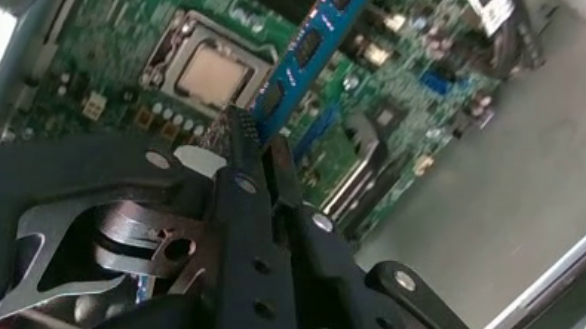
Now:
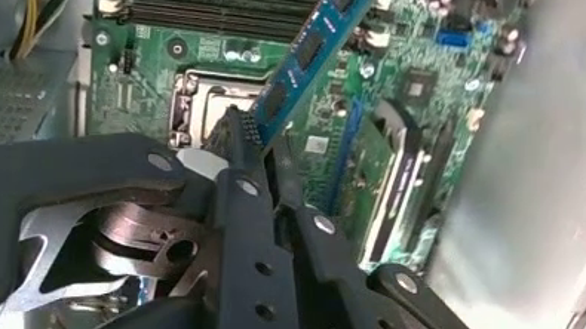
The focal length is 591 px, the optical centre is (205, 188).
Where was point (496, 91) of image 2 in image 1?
[450, 146]
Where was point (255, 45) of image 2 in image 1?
[263, 14]
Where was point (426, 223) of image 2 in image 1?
hidden
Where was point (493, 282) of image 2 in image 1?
hidden
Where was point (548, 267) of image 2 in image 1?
hidden
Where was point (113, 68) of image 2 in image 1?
out of view
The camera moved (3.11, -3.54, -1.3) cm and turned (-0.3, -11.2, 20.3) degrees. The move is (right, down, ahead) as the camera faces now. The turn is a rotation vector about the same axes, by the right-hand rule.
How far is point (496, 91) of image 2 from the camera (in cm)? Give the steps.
In image 1: (450, 146)
Lens distortion: small
With the camera's turn undone = (450, 146) rotated by (0.3, 11.2, -20.3) degrees = (562, 25)
Shift in x = 562 - 496 = 66 px
Pixels from centre = 562 - 205 = 357 px
Depth = (focal length * move right - pixels from centre * move ahead) / shift = (591 * 3.11 - 357 * (-1.3)) / 66 = (1838.01 - (-464.1)) / 66 = 2302.11 / 66 = 34.9 cm
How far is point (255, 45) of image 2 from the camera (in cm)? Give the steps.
In image 1: (263, 14)
Lens distortion: small
With the camera's turn undone = (263, 14) rotated by (0.3, 11.2, -20.3) degrees = (313, -25)
Shift in y = -25 - 45 = -70 px
Pixels from centre = -25 - 188 = -213 px
Depth = (focal length * move down - pixels from centre * move ahead) / shift = (591 * (-3.54) - (-213) * (-1.3)) / (-70) = (-2092.14 - 276.9) / (-70) = -2369.04 / (-70) = 33.8 cm
